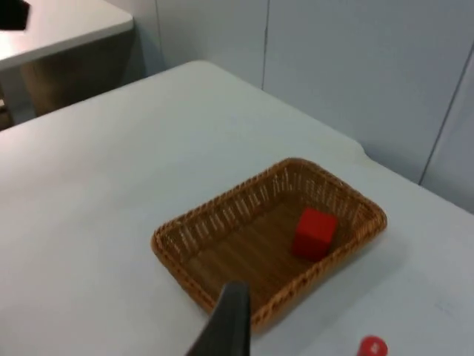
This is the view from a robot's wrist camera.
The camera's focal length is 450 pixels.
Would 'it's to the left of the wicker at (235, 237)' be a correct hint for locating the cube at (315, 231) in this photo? No.
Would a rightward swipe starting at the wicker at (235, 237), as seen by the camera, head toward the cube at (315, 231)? Yes.
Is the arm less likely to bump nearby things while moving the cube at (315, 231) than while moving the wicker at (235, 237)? Yes.
